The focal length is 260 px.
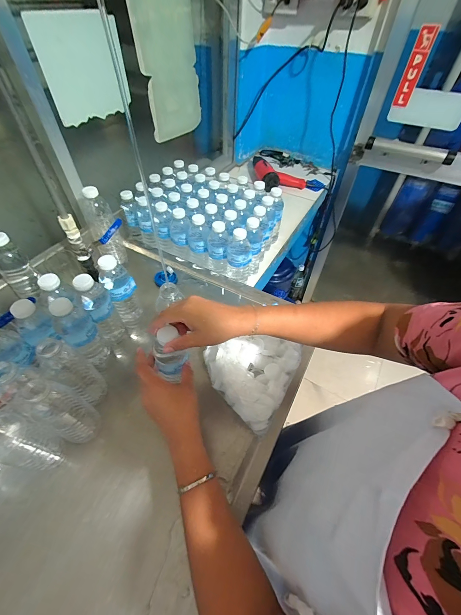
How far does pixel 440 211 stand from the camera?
6.001ft

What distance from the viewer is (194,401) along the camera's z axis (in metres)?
0.377

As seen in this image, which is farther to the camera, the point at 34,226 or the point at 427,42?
the point at 427,42

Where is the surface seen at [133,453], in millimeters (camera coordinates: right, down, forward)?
(-171, 259, 467)

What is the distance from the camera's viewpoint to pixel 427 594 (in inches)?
6.02

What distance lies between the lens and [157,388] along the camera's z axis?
375 mm

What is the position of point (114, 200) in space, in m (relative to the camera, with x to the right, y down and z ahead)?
(-0.330, -0.305, 0.749)

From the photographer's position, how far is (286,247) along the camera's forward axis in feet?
2.965

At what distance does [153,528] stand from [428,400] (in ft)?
1.338

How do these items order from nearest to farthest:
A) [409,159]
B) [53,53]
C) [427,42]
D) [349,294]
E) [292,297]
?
1. [53,53]
2. [427,42]
3. [409,159]
4. [292,297]
5. [349,294]

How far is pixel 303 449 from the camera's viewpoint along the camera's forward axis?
0.405 m

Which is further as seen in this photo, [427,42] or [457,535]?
[427,42]

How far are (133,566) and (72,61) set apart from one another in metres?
0.892

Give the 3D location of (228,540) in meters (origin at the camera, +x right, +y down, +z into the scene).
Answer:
(-0.002, 0.255, 0.288)

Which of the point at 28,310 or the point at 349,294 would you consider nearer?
the point at 28,310

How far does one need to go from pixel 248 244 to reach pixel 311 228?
88.8 cm

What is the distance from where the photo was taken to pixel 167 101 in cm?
76.0

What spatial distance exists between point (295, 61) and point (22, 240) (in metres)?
1.130

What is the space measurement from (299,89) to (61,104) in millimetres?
931

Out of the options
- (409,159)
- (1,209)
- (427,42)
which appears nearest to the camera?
(1,209)

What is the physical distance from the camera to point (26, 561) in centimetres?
38.3

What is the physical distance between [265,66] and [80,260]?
1076mm

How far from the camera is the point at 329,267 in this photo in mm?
2243
